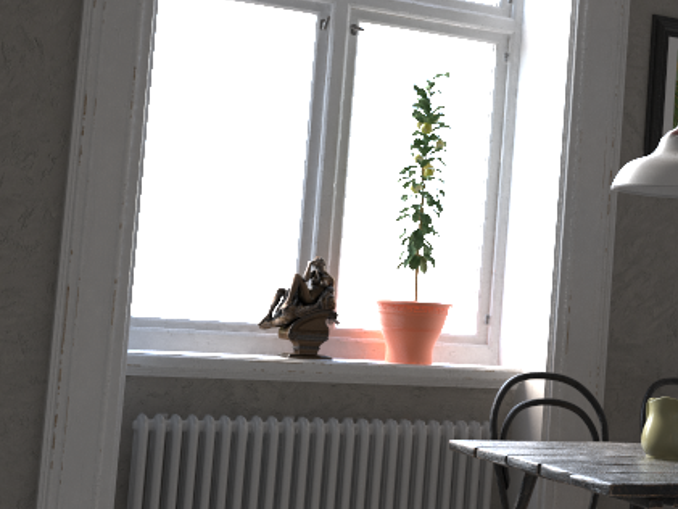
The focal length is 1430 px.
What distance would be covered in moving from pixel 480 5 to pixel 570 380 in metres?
1.41

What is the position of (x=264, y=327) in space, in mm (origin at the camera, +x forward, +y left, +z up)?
(4665, 228, -232)

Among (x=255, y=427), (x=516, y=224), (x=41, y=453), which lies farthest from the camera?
(x=516, y=224)

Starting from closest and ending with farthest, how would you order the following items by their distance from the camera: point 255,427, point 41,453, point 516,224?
point 41,453
point 255,427
point 516,224

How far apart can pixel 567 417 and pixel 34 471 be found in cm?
165

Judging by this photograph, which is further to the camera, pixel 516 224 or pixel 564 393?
pixel 516 224

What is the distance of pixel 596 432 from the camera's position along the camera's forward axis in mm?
4444

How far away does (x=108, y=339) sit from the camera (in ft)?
13.7

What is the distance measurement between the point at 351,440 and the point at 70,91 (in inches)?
53.6

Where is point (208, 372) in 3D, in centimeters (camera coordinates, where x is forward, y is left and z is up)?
(449, 39, -36)

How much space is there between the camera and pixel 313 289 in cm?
467

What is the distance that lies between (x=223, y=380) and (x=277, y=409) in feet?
0.65

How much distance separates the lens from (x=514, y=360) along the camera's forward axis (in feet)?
16.1

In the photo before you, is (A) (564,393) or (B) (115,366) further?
(A) (564,393)

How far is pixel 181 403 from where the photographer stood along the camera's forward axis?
4500mm

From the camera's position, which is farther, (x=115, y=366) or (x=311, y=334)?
(x=311, y=334)

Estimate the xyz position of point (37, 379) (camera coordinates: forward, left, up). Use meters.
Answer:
(4.15, 0.81, -0.34)

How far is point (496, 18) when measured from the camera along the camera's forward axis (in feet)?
16.5

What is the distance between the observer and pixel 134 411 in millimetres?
4456

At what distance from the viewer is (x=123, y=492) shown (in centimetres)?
444

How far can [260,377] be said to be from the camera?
4556 mm

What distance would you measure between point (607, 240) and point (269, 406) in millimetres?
1227

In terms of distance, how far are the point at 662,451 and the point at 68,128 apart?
1.88 meters
